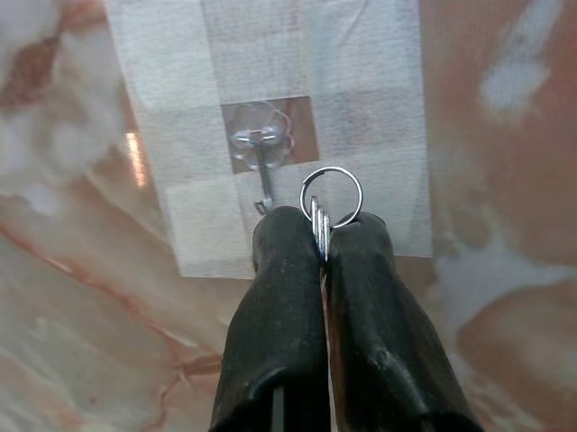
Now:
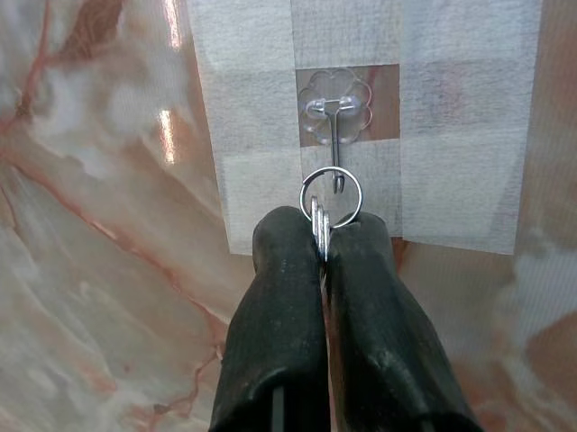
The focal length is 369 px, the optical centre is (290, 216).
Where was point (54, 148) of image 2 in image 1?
[0, 188]
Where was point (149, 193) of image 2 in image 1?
[98, 225]
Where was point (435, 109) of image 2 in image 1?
[346, 133]
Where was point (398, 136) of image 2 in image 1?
[318, 158]
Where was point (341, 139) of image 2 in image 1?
[268, 165]
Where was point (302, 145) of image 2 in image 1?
[235, 172]
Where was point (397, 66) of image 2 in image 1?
[308, 97]
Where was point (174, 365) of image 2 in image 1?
[139, 392]
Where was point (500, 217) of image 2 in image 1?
[416, 224]
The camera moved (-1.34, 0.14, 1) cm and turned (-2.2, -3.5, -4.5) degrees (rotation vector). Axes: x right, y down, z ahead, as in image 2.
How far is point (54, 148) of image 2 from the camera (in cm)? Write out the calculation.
In image 1: (0, 188)
Lens distortion: small
Without the rotation = (0, 188) rotated by (2.2, 3.5, 4.5) degrees = (37, 154)
Parallax in x = 37 - 54 = -17 px
Pixels from centre = 37 - 290 = -253 px
Depth = (focal length · move right - pixels from centre · move ahead) / parallax = (369 · (-1.34) - (-253) · 1) / (-17) = (-494.46 - (-253)) / (-17) = -241.46 / (-17) = 14.2 cm
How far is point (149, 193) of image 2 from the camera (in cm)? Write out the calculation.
In image 1: (98, 225)
Lens distortion: small
Without the rotation = (98, 225) rotated by (2.2, 3.5, 4.5) degrees = (126, 197)
Parallax in x = 126 - 149 = -23 px
Pixels from centre = 126 - 290 = -164 px
Depth = (focal length · move right - pixels from centre · move ahead) / parallax = (369 · (-1.34) - (-164) · 1) / (-23) = (-494.46 - (-164)) / (-23) = -330.46 / (-23) = 14.4 cm
